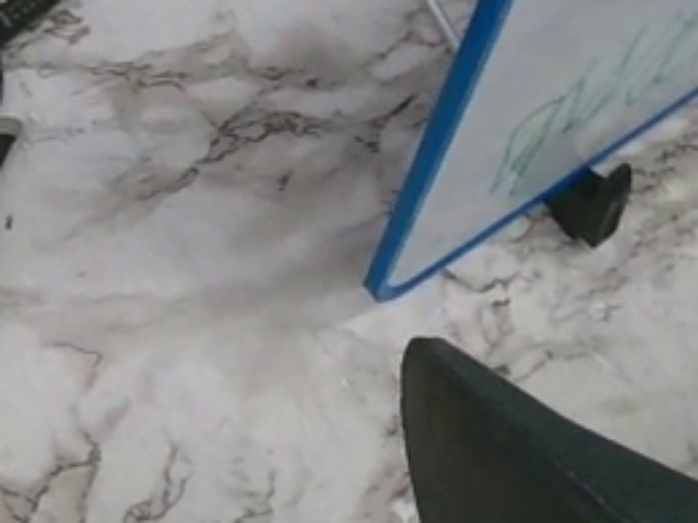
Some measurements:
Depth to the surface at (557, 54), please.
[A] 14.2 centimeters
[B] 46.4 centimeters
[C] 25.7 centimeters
C
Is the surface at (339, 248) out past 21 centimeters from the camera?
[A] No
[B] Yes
B
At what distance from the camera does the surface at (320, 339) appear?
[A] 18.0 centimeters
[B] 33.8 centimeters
B
